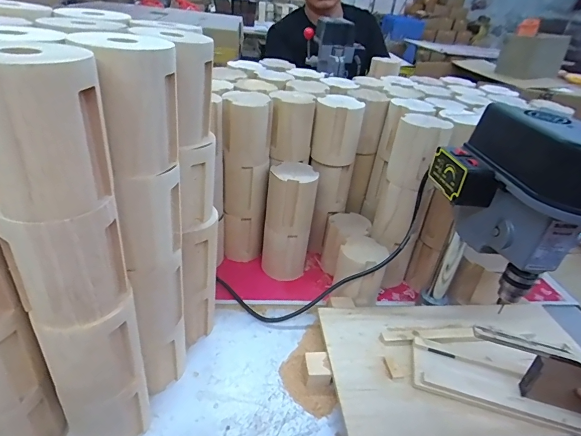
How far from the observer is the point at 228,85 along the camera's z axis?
61.8 cm

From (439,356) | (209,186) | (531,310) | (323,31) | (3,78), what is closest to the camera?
(3,78)

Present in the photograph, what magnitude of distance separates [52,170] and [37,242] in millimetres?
54

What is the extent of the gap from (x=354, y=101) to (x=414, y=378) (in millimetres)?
431

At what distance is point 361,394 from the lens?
0.454 meters

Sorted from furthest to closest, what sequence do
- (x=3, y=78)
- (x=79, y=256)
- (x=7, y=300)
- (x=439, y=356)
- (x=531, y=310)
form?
(x=531, y=310), (x=439, y=356), (x=7, y=300), (x=79, y=256), (x=3, y=78)

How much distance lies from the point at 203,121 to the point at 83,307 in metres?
0.217

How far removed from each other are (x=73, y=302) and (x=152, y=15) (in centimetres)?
249.4

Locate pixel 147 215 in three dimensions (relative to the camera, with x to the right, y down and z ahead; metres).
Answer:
(-0.129, -0.002, 0.333)

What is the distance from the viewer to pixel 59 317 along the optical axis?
28.4 cm

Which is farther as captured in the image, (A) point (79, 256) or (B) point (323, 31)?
(B) point (323, 31)

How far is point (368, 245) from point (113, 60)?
1.522 ft

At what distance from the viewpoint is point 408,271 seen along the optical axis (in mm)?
689

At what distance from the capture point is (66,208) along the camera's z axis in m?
0.246

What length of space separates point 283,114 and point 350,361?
0.383 m

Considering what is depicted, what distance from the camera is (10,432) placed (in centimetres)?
35.3

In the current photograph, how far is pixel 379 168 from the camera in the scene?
0.698 metres

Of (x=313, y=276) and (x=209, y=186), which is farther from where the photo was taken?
(x=313, y=276)

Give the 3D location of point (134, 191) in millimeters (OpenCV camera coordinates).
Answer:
(-134, -23, 316)

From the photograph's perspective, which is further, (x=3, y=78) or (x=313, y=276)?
(x=313, y=276)

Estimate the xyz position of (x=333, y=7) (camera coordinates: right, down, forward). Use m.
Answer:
(0.141, -0.681, 1.196)

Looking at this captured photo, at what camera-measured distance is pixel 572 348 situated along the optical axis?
1.871 feet

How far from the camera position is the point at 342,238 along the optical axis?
64.3cm
